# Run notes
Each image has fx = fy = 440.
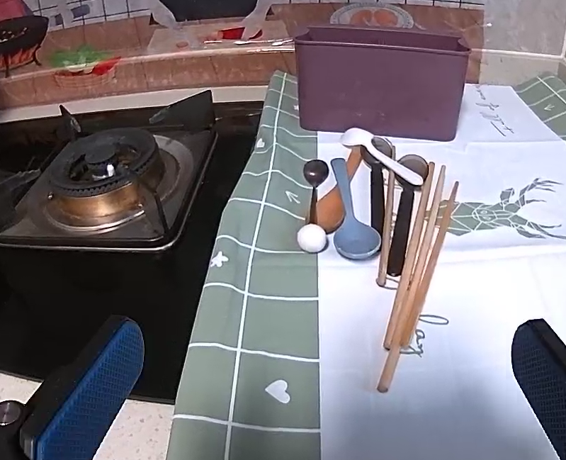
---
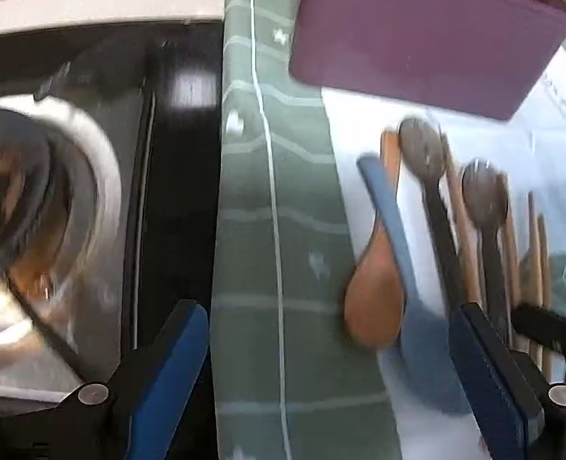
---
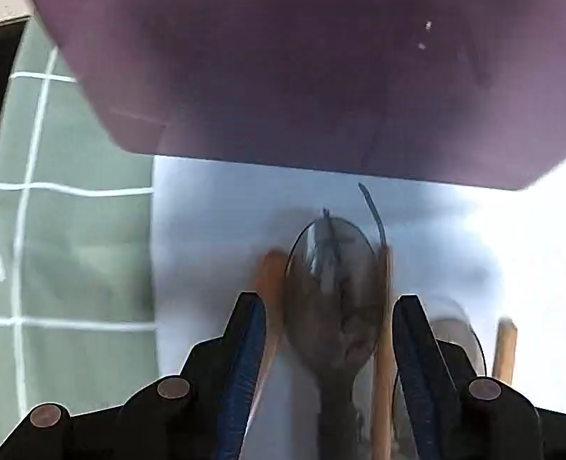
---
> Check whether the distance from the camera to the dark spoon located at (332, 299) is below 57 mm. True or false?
False.
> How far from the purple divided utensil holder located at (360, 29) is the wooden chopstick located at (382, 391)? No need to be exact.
Roughly 107 mm.
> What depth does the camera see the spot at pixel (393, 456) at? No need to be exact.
Roughly 125 mm.
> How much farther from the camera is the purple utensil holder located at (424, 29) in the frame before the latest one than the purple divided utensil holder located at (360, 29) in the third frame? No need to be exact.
153 mm.
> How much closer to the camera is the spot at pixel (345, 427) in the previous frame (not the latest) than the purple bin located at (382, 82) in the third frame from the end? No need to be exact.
252 mm.
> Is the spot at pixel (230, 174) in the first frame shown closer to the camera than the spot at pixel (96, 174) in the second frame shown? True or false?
False.
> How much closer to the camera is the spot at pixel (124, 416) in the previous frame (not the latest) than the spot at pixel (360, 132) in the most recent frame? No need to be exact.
52 mm.
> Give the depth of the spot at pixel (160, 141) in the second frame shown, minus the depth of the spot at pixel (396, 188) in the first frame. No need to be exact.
-142 mm.
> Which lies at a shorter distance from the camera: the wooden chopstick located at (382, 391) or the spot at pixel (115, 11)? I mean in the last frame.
The spot at pixel (115, 11).
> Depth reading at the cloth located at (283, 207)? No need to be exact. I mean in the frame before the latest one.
Roughly 221 mm.
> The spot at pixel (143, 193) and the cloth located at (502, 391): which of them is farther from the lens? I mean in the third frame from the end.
The spot at pixel (143, 193).
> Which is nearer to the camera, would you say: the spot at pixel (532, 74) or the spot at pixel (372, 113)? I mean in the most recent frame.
The spot at pixel (532, 74).
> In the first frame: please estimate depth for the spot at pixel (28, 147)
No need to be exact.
Roughly 505 mm.
